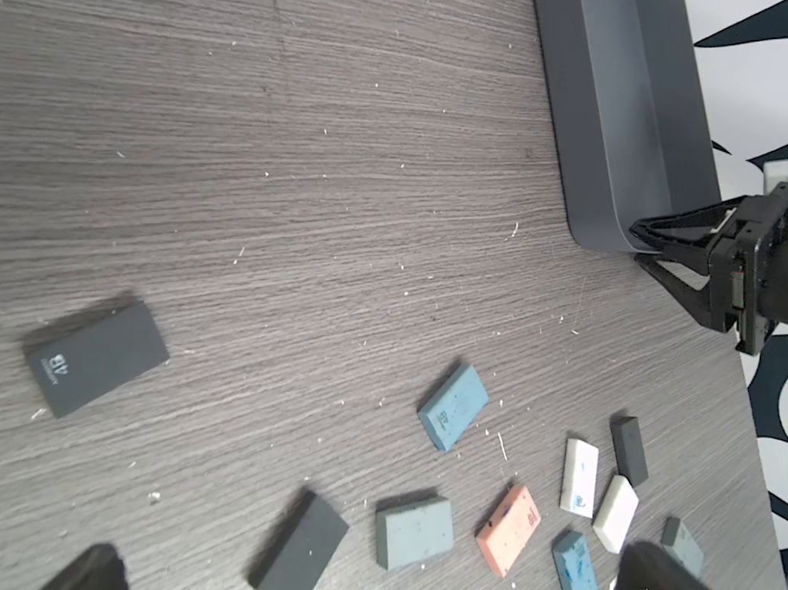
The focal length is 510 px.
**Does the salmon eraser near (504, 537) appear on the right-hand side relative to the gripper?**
Yes

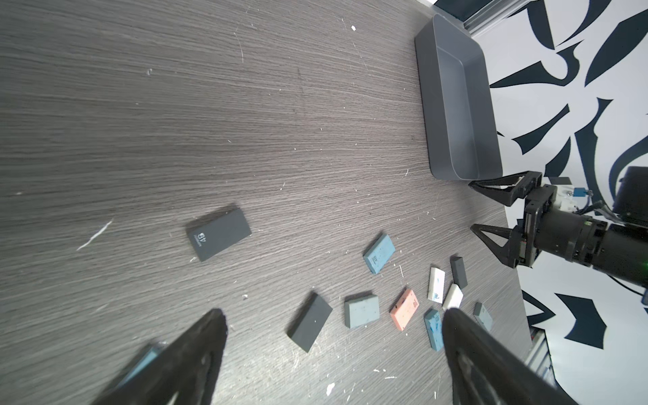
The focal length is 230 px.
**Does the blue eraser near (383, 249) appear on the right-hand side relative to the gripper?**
Yes

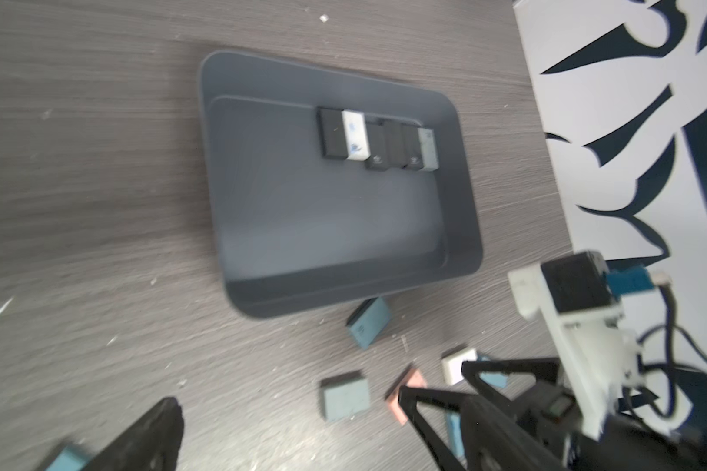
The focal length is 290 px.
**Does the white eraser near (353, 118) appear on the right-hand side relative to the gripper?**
Yes

